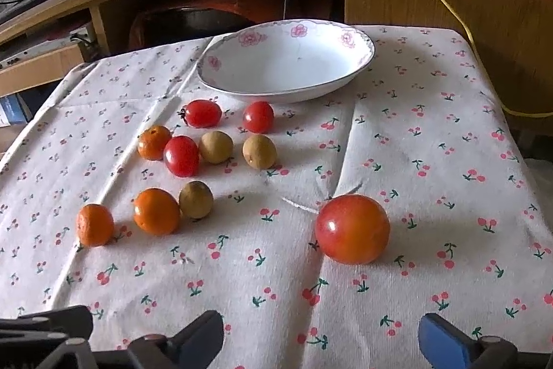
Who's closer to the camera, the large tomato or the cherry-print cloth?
The large tomato

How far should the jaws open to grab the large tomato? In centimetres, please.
Around 4.4cm

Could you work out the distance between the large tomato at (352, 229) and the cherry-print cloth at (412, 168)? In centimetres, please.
Around 10.0cm

